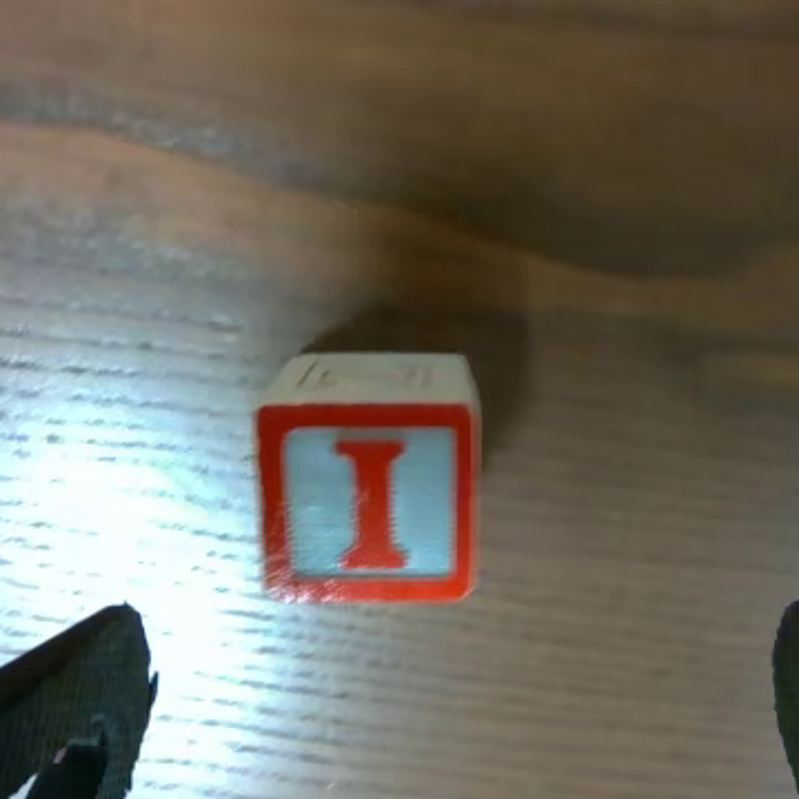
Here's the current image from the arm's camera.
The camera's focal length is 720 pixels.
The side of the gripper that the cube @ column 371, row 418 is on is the left.
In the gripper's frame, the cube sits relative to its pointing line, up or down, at 2.9 centimetres up.
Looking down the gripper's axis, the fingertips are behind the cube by 1.4 centimetres.
